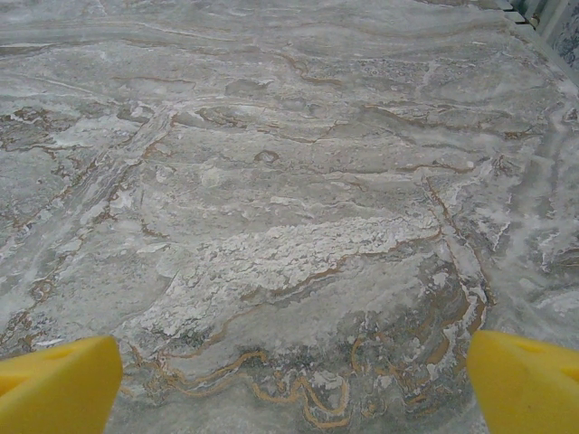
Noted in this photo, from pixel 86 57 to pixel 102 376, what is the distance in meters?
0.298

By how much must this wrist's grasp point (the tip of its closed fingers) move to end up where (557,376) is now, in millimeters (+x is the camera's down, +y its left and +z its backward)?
(-5, -50, 27)

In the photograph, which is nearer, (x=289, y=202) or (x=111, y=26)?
(x=289, y=202)

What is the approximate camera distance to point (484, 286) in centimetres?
16.5

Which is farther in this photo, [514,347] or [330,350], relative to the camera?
[330,350]

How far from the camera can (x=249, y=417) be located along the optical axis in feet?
0.434

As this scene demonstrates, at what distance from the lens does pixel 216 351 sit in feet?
0.483

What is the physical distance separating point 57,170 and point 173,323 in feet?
0.431

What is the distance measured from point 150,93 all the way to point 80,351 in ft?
0.739

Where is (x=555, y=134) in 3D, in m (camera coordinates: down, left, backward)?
(-0.055, -0.175, -0.231)

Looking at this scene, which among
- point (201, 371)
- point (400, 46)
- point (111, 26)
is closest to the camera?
point (201, 371)

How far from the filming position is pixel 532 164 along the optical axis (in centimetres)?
21.4

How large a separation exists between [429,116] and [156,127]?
0.610ft

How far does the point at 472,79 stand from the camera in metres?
0.270

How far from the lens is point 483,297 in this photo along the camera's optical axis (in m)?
0.161

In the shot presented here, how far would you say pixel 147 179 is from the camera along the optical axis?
0.682 ft

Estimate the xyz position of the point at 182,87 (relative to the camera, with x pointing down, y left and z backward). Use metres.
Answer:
(-0.098, 0.082, -0.265)

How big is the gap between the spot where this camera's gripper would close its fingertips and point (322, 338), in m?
0.061

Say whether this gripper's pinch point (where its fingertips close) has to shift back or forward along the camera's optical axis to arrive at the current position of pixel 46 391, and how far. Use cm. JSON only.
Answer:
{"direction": "back", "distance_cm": 2.5}

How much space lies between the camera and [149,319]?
0.511 ft

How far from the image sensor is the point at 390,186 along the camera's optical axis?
0.203 meters

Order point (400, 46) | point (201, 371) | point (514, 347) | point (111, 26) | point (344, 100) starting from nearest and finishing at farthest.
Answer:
1. point (514, 347)
2. point (201, 371)
3. point (344, 100)
4. point (400, 46)
5. point (111, 26)

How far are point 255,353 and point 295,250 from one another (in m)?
0.053

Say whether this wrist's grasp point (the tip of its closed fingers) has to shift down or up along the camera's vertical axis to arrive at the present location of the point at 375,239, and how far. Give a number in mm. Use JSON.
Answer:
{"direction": "up", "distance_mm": 24}

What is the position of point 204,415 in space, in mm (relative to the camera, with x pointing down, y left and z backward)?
(75, 33, -133)

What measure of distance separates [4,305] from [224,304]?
0.333 ft
